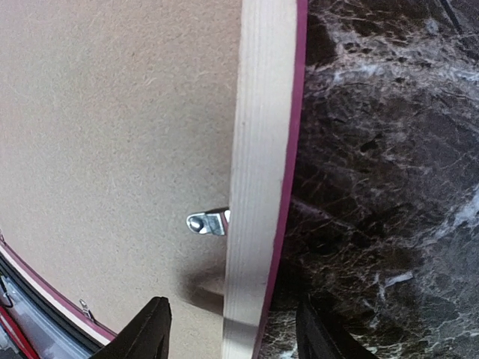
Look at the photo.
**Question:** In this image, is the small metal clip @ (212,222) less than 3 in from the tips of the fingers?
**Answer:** Yes

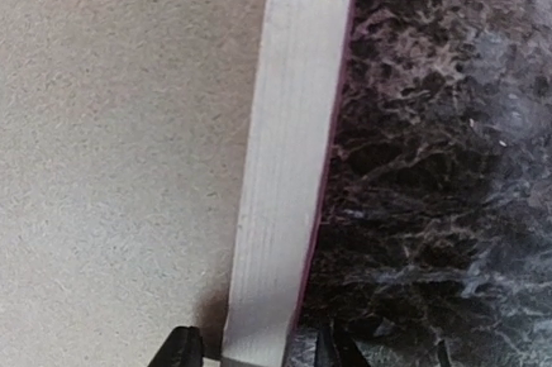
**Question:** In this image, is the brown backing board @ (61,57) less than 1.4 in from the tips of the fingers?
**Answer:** No

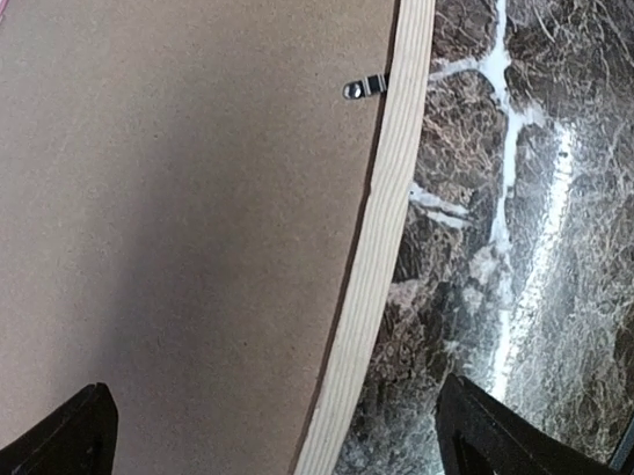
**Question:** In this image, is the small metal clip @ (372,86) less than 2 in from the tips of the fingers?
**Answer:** No

